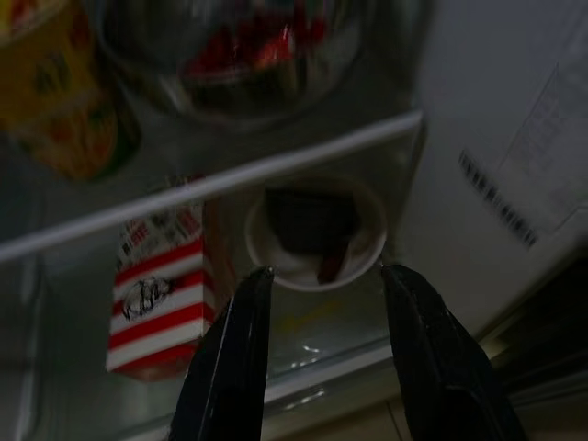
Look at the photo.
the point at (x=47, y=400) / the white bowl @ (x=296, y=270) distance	318 millimetres
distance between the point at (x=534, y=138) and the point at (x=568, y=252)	56 millimetres
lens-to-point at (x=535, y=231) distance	191 millimetres
